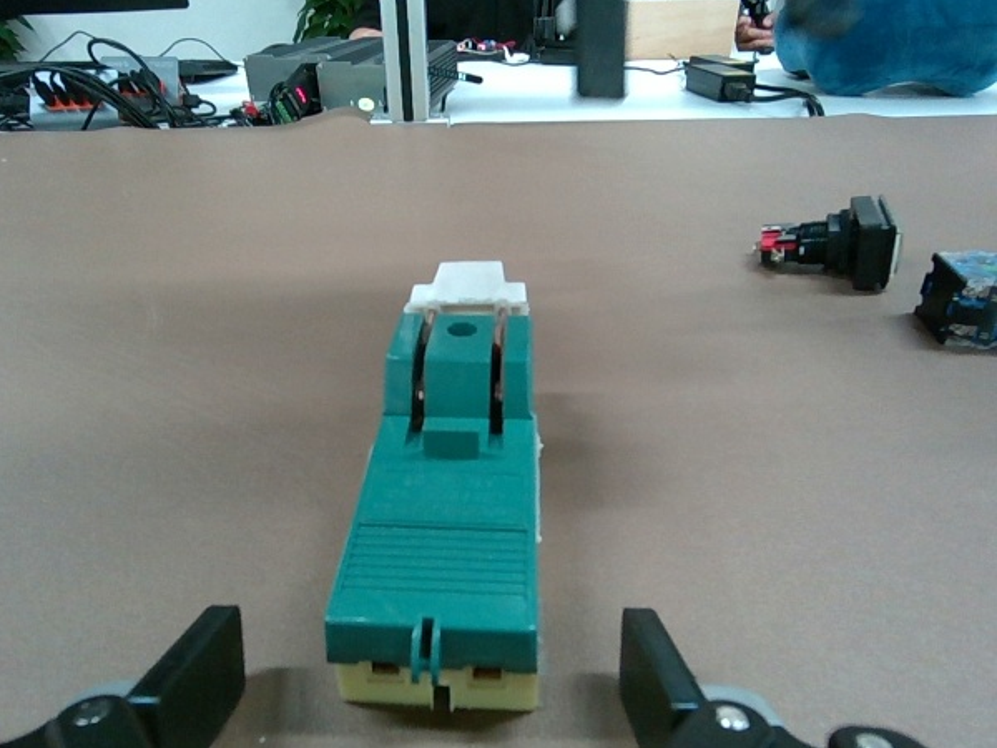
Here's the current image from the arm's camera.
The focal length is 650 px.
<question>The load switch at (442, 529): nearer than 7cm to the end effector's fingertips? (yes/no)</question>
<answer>yes</answer>
